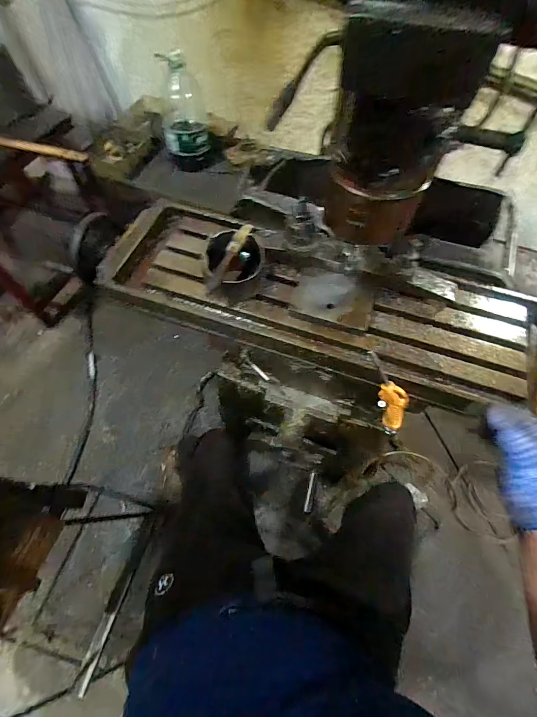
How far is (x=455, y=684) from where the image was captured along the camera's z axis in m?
1.026

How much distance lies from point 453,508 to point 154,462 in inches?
44.96

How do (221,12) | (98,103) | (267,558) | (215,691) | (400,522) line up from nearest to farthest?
1. (215,691)
2. (267,558)
3. (400,522)
4. (221,12)
5. (98,103)

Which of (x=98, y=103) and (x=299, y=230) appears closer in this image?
(x=299, y=230)

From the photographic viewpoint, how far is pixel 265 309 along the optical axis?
1.861 feet

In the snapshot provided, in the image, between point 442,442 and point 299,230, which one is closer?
point 299,230

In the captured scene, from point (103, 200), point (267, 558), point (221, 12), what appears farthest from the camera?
point (103, 200)

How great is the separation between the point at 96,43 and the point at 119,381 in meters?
1.606

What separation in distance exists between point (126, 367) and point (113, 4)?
159.0cm

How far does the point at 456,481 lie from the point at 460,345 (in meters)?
0.950

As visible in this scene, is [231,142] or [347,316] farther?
[231,142]

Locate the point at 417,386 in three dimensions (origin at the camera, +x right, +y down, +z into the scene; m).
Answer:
(0.233, 0.044, 0.521)

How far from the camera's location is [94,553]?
1.164 meters

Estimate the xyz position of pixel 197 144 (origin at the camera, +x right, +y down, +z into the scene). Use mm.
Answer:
(-298, -899, 1398)

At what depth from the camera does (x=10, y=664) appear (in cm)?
98.3

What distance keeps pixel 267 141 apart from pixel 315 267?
1334 mm

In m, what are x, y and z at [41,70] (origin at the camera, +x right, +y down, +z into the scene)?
(-1.072, -1.358, 1.573)

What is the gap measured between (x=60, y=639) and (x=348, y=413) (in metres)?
1.162

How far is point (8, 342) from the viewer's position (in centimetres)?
156.4

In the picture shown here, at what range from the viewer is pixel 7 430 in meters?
1.447

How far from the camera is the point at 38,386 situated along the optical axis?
1.539 meters

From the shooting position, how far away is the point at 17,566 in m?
0.480

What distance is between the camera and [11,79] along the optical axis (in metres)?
1.183
